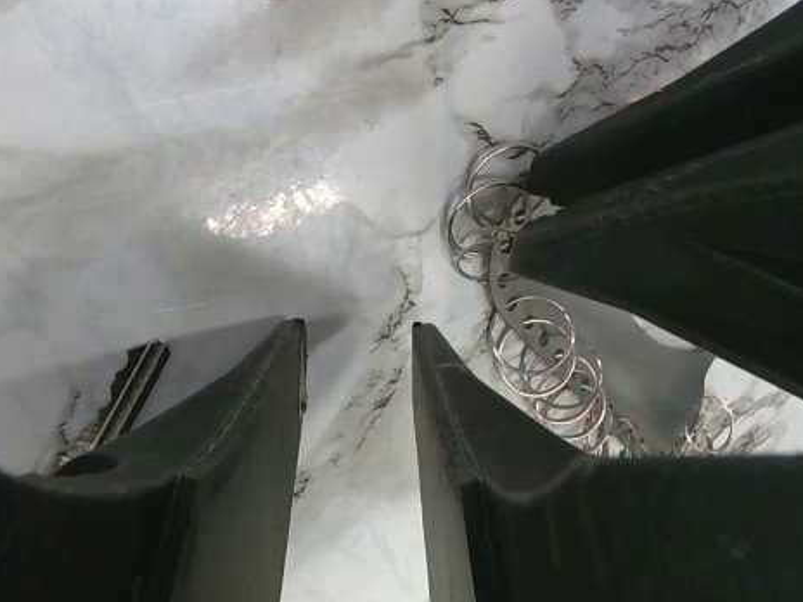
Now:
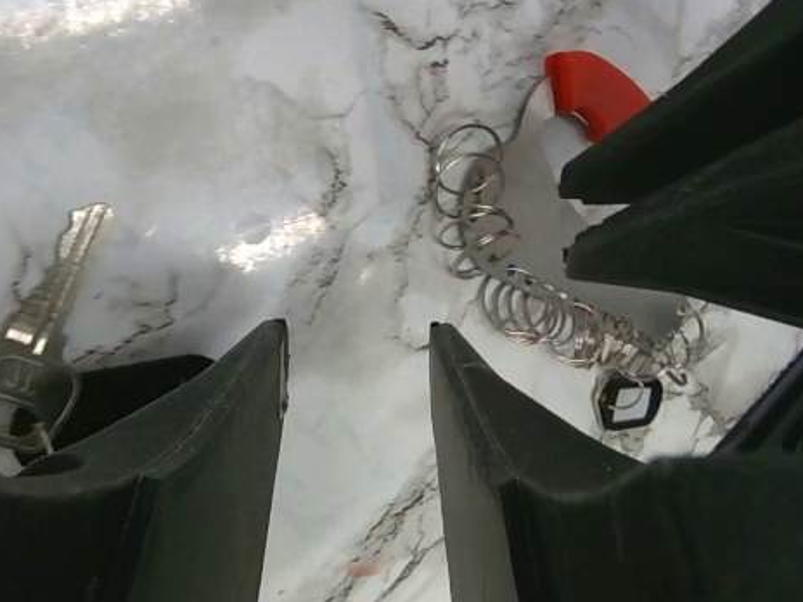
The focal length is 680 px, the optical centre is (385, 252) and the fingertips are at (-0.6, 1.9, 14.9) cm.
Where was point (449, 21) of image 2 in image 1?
[544, 127]
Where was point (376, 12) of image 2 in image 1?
[470, 122]
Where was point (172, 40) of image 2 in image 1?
[251, 163]
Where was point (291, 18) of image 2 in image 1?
[380, 132]
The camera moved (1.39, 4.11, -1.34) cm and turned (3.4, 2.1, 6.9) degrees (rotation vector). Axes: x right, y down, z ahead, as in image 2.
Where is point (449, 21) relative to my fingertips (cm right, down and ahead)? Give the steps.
In image 1: (544, 127)
Lens distortion: small
Without the rotation = (544, 127) rotated by (-3.4, -2.1, -6.9) degrees = (503, 153)
Disparity in y = 153 − 21 = 132 px
Pixels from centre = 153 − 252 = -99 px
Depth = (focal length × move down − pixels from centre × move ahead) ÷ disparity = (680 × 4.11 − (-99) × (-1.34)) ÷ 132 = (2794.8 − 132.66) ÷ 132 = 2662.14 ÷ 132 = 20.2 cm
Right of the camera = (x − centre x) × depth ÷ focal length = (449 − 385) × 20.2 ÷ 680 = 1.9 cm
Down from the camera = (y − centre y) × depth ÷ focal length = (21 − 252) × 20.2 ÷ 680 = -6.9 cm
Offset = (right, down, depth) − fingertips = (1.9, -6.9, 20.2) − (-0.6, 1.9, 14.9) = (2.5, -8.8, 5.3) cm
Would the fingertips close on that exact spot? no
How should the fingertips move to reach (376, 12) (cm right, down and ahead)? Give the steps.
In image 1: (470, 122)
Lens distortion: small
Without the rotation = (470, 122) rotated by (-3.4, -2.1, -6.9) degrees = (431, 156)
Disparity in y = 156 − 12 = 144 px
Pixels from centre = 156 − 252 = -96 px
Depth = (focal length × move down − pixels from centre × move ahead) ÷ disparity = (680 × 4.11 − (-96) × (-1.34)) ÷ 144 = (2794.8 − 128.64) ÷ 144 = 2666.16 ÷ 144 = 18.5 cm
Right of the camera = (x − centre x) × depth ÷ focal length = (376 − 385) × 18.5 ÷ 680 = -0.2 cm
Down from the camera = (y − centre y) × depth ÷ focal length = (12 − 252) × 18.5 ÷ 680 = -6.5 cm
Offset = (right, down, depth) − fingertips = (-0.2, -6.5, 18.5) − (-0.6, 1.9, 14.9) = (0.4, -8.4, 3.6) cm
Would the fingertips close on that exact spot? no
